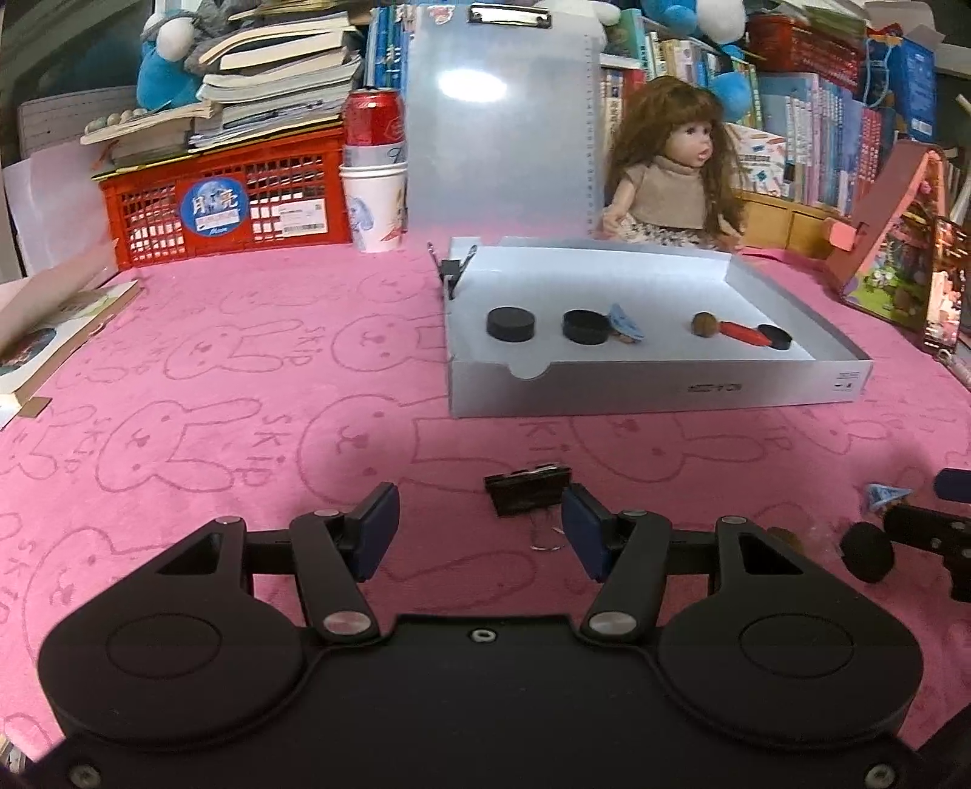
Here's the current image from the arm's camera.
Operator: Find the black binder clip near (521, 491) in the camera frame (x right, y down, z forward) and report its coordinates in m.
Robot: (0.016, 0.045, 0.185)
